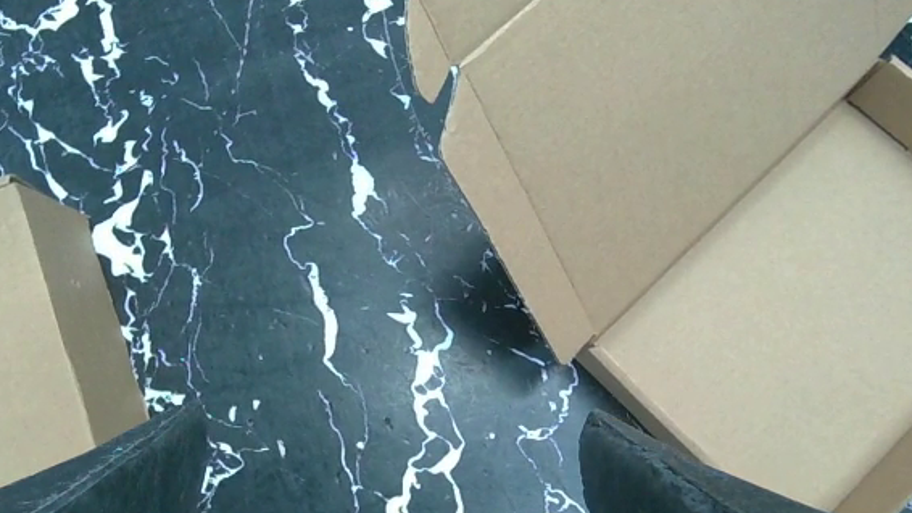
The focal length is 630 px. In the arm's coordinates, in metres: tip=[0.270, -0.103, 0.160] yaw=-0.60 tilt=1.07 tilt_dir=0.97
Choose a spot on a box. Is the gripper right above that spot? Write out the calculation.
Box: pixel (704, 218)
Spot straight below the gripper: (395, 450)
Offset right in the image: about 0.135 m
Offset up in the image: about 0.100 m
Image right, in the arm's axes = (cos(yaw), sin(yaw)) = (cos(-0.60), sin(-0.60)) = (0.825, -0.565)
Image up, in the arm's axes = (-sin(yaw), cos(yaw)) = (0.565, 0.825)
Move = offset right * image right + offset up * image up = 0.135 * (0.825, -0.565) + 0.100 * (0.565, 0.825) = (0.168, 0.006) m
Goal = tip + move = (0.270, -0.103) + (0.168, 0.006) = (0.438, -0.097) m
Length of the move = sqrt(0.168^2 + 0.006^2) = 0.168 m
Lined up (within 0.02 m)? 0.168 >= 0.02, so no
